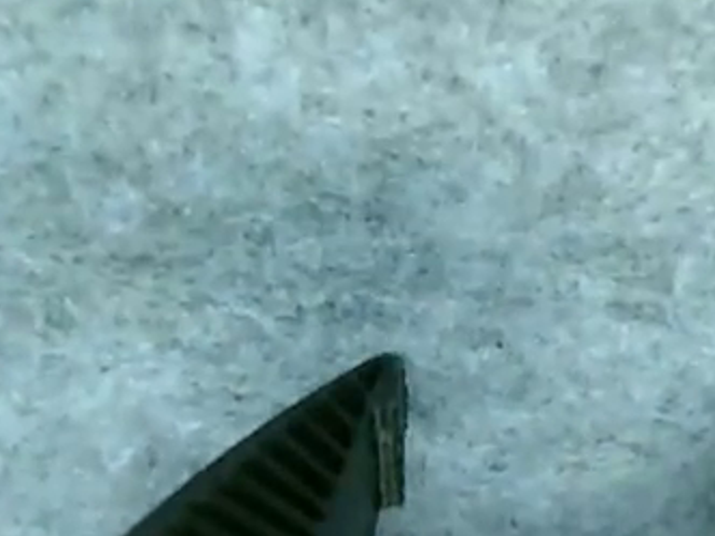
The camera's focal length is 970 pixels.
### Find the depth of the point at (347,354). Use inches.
5.7 in

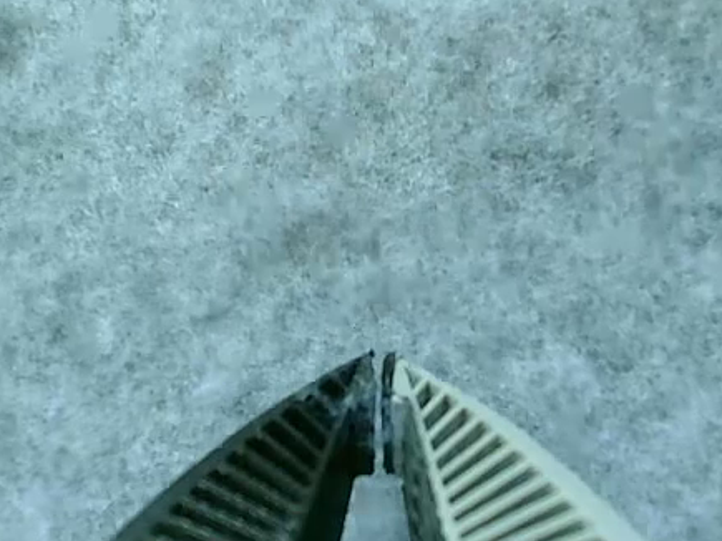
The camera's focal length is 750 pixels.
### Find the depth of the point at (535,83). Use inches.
5.8 in

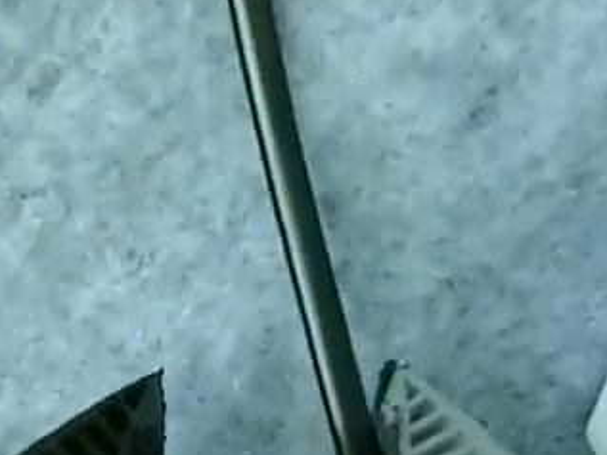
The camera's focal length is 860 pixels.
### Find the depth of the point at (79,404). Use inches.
5.8 in

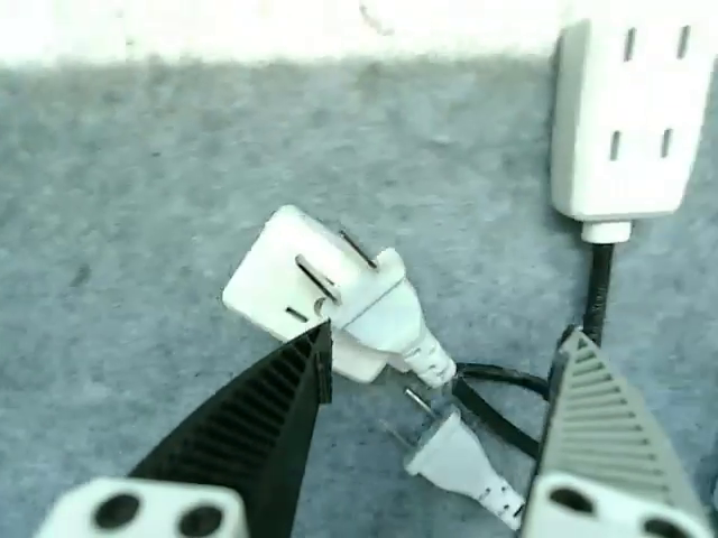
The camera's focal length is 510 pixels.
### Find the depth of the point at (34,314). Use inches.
6.7 in

